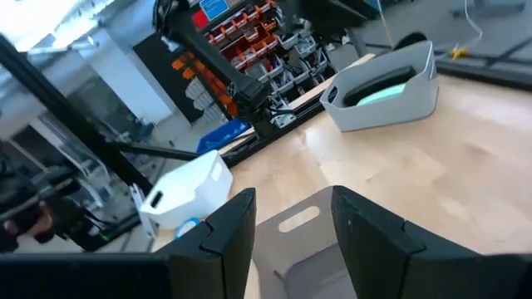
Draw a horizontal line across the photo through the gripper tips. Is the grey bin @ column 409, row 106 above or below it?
In the photo, the grey bin @ column 409, row 106 is above the gripper tips.

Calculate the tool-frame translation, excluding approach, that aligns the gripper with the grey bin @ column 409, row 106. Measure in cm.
It's 23 cm right and 3 cm down in the gripper's frame.

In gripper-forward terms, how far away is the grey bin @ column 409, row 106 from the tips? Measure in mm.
The grey bin @ column 409, row 106: 352 mm.

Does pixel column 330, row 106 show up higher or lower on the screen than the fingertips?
Pixel column 330, row 106 is higher in the photo.

